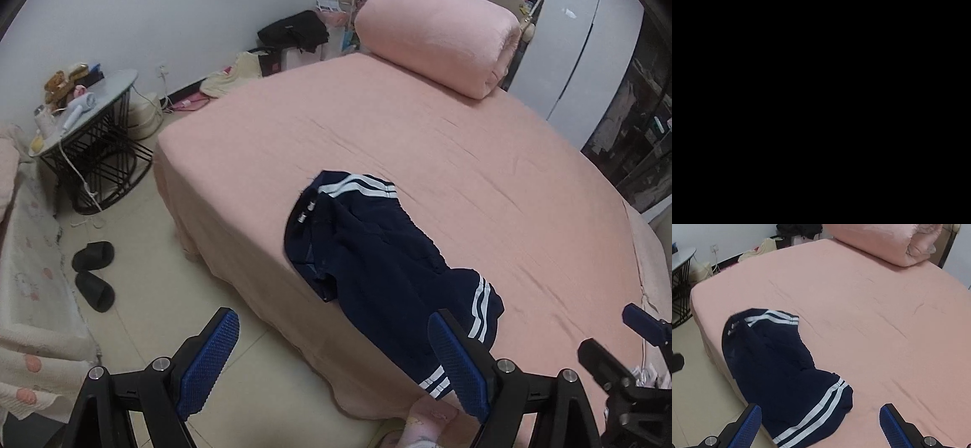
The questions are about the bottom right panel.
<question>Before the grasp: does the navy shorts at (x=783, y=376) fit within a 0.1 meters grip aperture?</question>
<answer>Nope</answer>
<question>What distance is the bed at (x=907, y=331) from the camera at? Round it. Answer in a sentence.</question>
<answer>From the lens, the bed at (x=907, y=331) is about 0.43 meters away.</answer>
